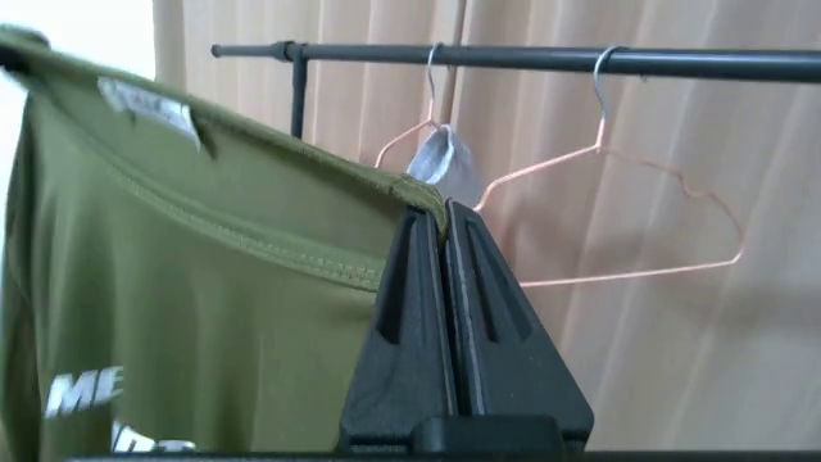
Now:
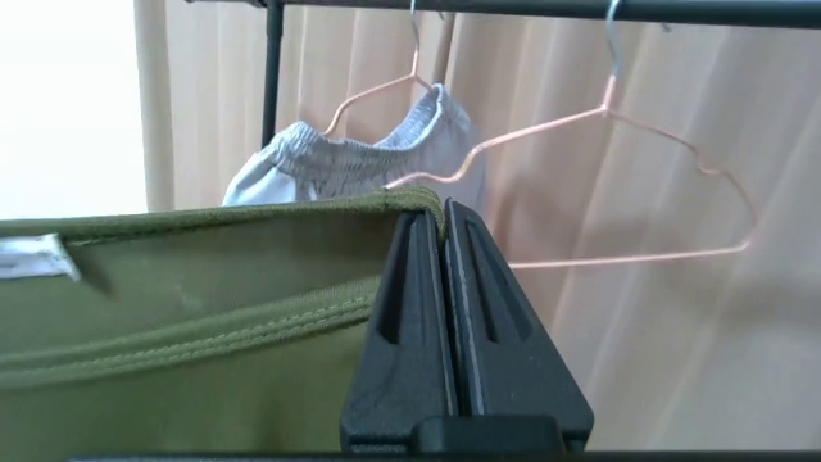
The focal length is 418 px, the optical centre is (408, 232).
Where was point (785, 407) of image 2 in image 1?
[784, 405]
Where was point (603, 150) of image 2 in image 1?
[599, 177]
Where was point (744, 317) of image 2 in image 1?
[738, 323]
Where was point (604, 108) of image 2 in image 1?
[598, 145]
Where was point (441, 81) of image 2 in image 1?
[448, 120]
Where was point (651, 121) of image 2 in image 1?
[639, 150]
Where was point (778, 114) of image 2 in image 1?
[749, 141]
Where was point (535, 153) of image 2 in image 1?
[536, 181]
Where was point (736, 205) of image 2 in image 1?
[722, 222]
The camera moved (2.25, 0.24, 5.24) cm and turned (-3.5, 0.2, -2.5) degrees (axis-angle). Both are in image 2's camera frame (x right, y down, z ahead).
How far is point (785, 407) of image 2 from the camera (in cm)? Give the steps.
In image 1: (784, 405)
Lens distortion: small
With the camera's turn undone = (784, 405) rotated by (3.5, -0.2, 2.5) degrees = (765, 391)
Parallax in x = 765 − 785 = -20 px
Pixels from centre = 765 − 408 = 357 px
Depth = (focal length × move right − pixels from centre × move ahead) / parallax = (418 × 2.25 − 357 × 5.24) / (-20) = (940.5 − 1870.68) / (-20) = -930.18 / (-20) = 46.5 cm
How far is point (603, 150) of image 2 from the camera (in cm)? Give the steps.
In image 1: (599, 177)
Lens distortion: small
With the camera's turn undone = (599, 177) rotated by (3.5, -0.2, 2.5) degrees = (602, 159)
Parallax in y = 159 − 150 = 9 px, too small to triangulate
Depth by eye ≈ 50.8 cm
